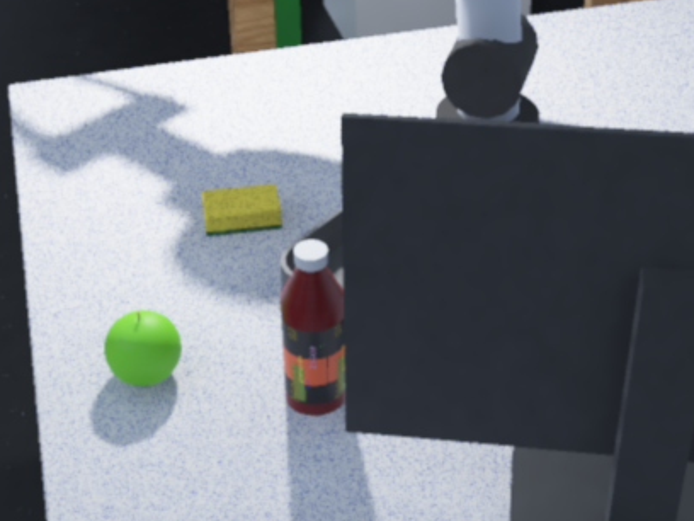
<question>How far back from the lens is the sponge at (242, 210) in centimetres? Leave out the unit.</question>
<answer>146.4</answer>
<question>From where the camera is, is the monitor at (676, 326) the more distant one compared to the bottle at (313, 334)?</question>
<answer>no</answer>
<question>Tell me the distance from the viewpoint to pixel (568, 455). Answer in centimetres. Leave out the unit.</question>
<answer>117.4</answer>
